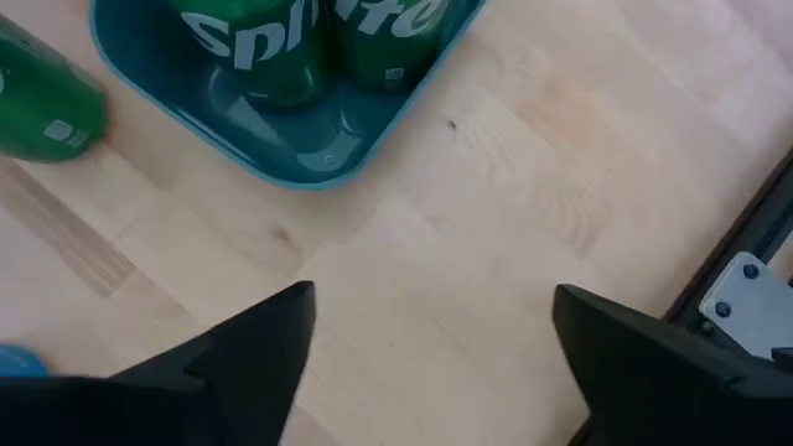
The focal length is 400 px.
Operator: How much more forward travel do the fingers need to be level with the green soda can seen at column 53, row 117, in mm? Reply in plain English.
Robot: Roughly 122 mm ahead of the tips.
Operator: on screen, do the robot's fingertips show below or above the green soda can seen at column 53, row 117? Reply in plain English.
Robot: In the photo, the robot's fingertips are below the green soda can seen at column 53, row 117.
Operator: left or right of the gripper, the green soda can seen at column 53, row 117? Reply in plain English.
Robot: Left for the green soda can seen at column 53, row 117.
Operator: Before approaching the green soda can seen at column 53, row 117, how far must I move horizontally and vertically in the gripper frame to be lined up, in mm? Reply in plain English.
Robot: It's 194 mm left and 35 mm up.
